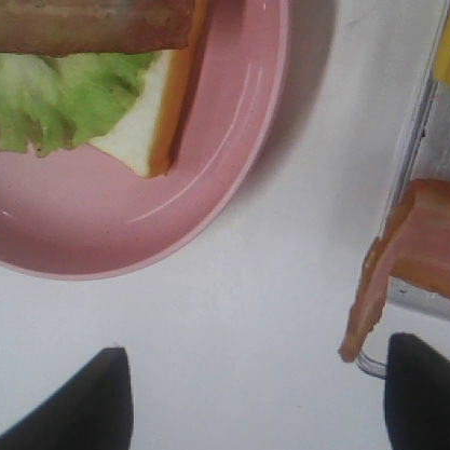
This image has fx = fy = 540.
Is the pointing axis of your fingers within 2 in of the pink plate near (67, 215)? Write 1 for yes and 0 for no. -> 0
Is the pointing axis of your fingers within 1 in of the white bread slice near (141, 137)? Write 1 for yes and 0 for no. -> 0
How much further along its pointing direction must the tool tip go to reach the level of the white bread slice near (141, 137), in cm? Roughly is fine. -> 11 cm
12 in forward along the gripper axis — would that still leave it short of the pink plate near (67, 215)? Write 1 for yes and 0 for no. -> 0
